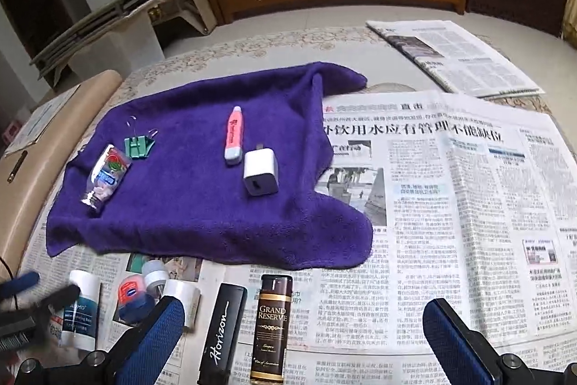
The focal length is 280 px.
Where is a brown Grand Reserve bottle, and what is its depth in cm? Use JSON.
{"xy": [271, 330], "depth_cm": 17.5}
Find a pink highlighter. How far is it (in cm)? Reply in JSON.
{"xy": [233, 134], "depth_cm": 27.1}
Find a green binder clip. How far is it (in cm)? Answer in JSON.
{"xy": [139, 145], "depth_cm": 29.5}
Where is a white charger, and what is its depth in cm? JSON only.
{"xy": [260, 172], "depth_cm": 21.8}
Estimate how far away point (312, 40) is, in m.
0.399
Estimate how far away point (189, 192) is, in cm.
25.6
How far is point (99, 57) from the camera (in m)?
1.039
